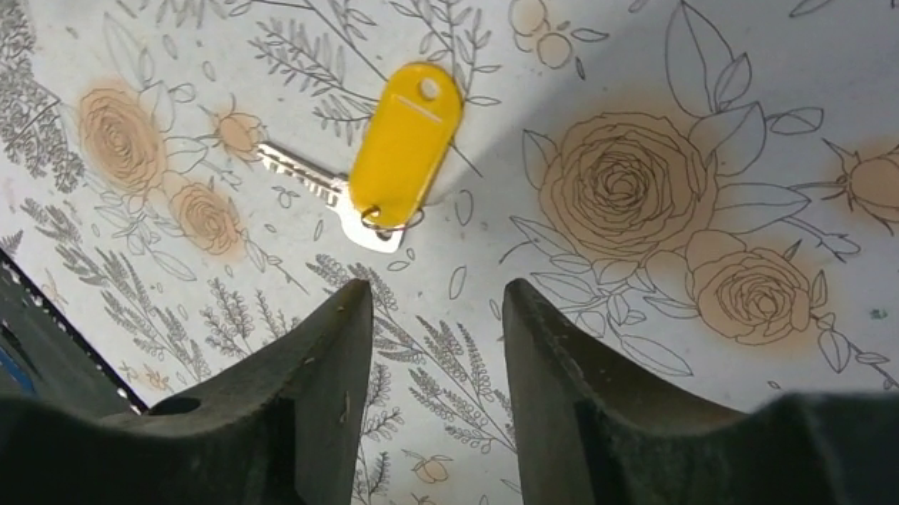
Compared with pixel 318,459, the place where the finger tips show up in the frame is higher.
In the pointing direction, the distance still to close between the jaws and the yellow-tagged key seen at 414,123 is 43 millimeters.
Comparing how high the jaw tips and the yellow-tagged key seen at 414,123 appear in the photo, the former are lower.
